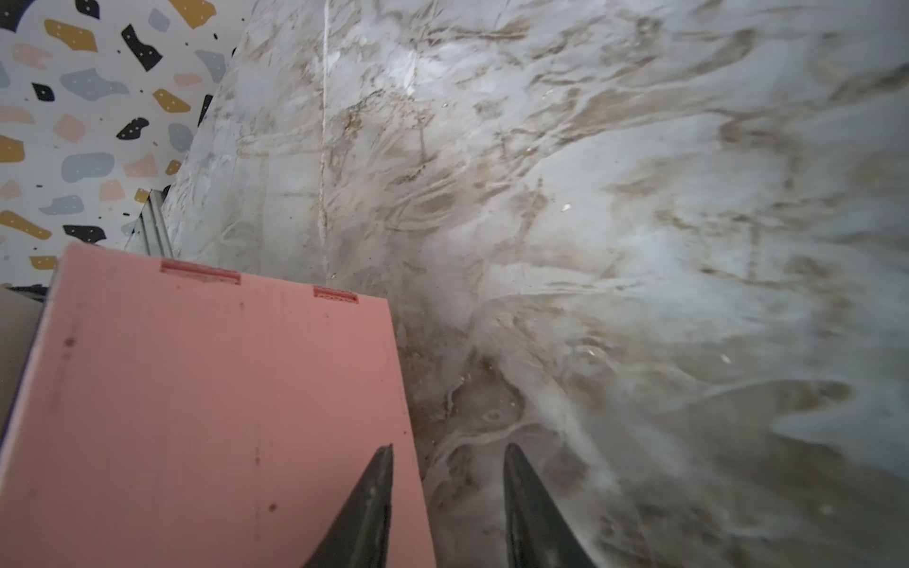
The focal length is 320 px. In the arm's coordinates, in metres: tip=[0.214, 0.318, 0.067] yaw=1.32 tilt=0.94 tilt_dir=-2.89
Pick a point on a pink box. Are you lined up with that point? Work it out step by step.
Pink box: pixel (209, 407)
Spot straight below the gripper: (507, 441)
Error right in the picture ≈ -0.054 m
Error up in the picture ≈ 0.015 m
Picture right, in the arm's axes = (cos(yaw), sin(yaw)) = (cos(1.32), sin(1.32)) = (0.248, 0.969)
Picture up, in the arm's axes = (-sin(yaw), cos(yaw)) = (-0.969, 0.248)
Move = error right × picture right + error up × picture up = -0.054 × (0.248, 0.969) + 0.015 × (-0.969, 0.248) = (-0.028, -0.049) m
New position = tip + move = (0.214, 0.318) + (-0.028, -0.049) = (0.186, 0.269) m
Distance to move = √((-0.028)² + (-0.049)²) = 0.056 m
Lined up (within 0.02 m)? 0.056 ≥ 0.02, so no
